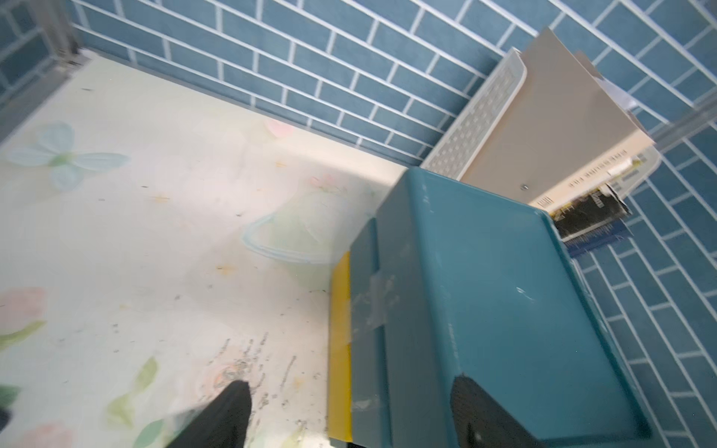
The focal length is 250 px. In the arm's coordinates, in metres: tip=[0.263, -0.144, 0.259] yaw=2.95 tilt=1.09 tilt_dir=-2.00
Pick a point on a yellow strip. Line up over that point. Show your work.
Yellow strip: at (340, 330)
Going straight down, the gripper lands at: (262, 401)
Offset right in the picture ≈ 0.075 m
Offset up in the picture ≈ 0.071 m
Picture right, in the arm's axes = (cos(yaw), sin(yaw)) = (cos(2.95), sin(2.95)) = (-0.982, 0.190)
Picture up, in the arm's axes = (-sin(yaw), cos(yaw)) = (-0.190, -0.982)
Move = offset right · picture right + offset up · picture up = 0.075 · (-0.982, 0.190) + 0.071 · (-0.190, -0.982) = (-0.087, -0.055) m
New position = tip + move = (0.263, -0.144) + (-0.087, -0.055) = (0.176, -0.199) m
Length of the move = √((-0.087)² + (-0.055)²) = 0.103 m
Already lined up (within 0.02 m)? 0.103 ≥ 0.02, so no
